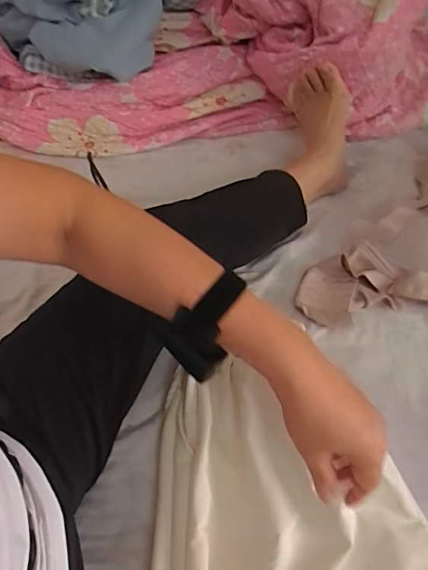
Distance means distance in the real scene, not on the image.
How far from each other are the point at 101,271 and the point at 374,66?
60.0 cm

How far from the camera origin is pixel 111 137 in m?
0.787

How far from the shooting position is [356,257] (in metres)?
0.685

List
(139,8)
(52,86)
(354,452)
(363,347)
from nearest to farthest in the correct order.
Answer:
(354,452)
(363,347)
(139,8)
(52,86)

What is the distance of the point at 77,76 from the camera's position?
30.45 inches

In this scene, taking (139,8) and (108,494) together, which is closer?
(108,494)

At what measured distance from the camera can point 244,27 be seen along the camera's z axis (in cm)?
76.3

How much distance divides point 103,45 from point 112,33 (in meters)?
0.027

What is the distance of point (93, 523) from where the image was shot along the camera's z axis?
1.670 ft

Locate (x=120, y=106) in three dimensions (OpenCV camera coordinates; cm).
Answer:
(-16.7, -31.4, 77.3)

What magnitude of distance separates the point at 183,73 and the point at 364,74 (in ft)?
0.973

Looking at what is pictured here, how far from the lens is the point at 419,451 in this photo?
553 millimetres

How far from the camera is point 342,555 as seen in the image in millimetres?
466

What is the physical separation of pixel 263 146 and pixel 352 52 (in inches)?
7.94

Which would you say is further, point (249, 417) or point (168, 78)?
point (168, 78)

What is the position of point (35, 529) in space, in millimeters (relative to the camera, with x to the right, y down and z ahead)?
(-140, 189, 348)

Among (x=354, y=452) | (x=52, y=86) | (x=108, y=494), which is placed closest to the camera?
(x=354, y=452)

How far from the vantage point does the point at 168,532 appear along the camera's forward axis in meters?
0.487

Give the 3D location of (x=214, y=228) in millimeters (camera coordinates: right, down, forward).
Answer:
(-3, -70, 557)

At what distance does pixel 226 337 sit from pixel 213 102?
0.597 meters

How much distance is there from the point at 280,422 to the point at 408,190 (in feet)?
1.567

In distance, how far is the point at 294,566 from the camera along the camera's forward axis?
47.4 centimetres
